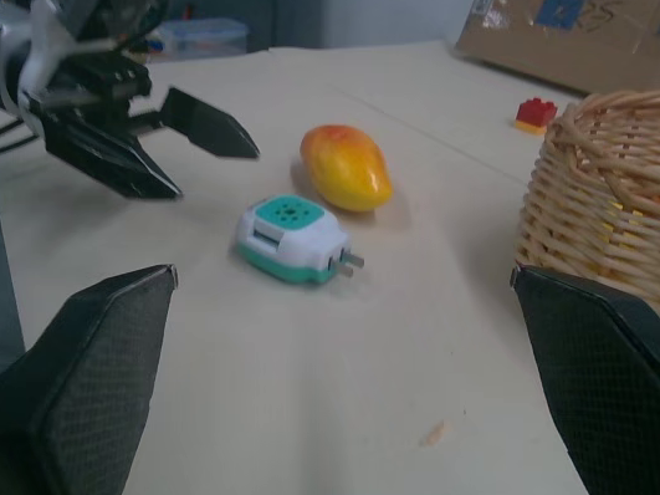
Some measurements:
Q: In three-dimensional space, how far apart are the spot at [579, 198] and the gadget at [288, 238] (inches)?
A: 5.8 inches
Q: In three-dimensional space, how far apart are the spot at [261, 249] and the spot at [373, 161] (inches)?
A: 4.4 inches
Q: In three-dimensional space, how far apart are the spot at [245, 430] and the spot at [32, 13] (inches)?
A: 9.0 inches
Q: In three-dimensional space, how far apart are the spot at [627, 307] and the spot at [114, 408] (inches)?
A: 3.0 inches
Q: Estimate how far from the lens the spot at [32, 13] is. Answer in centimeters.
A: 24.4 centimeters
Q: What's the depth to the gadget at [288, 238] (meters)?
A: 0.270 meters
